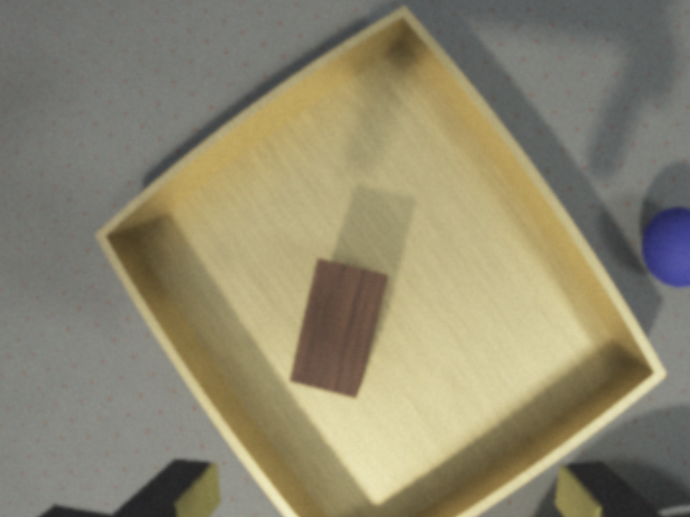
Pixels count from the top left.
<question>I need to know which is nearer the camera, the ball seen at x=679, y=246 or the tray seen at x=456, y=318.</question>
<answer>I'd say the ball.</answer>
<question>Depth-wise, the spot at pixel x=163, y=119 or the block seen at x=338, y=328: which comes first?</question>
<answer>That would be the block seen at x=338, y=328.</answer>
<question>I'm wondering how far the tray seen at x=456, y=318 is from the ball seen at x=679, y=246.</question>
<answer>My estimate is 11.1 centimeters.</answer>
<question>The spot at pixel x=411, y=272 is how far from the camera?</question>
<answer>Roughly 24.7 centimeters from the viewpoint.</answer>
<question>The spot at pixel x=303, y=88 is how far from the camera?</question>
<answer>23.4 centimeters from the camera.</answer>
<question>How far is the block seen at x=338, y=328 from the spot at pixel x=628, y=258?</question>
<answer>~15.2 centimeters</answer>
